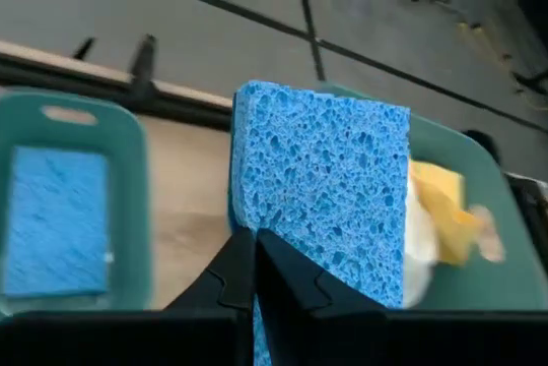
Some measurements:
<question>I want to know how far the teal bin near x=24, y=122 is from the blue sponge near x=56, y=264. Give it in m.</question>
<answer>0.10</answer>
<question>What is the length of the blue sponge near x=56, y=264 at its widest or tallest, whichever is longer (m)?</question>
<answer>0.10</answer>
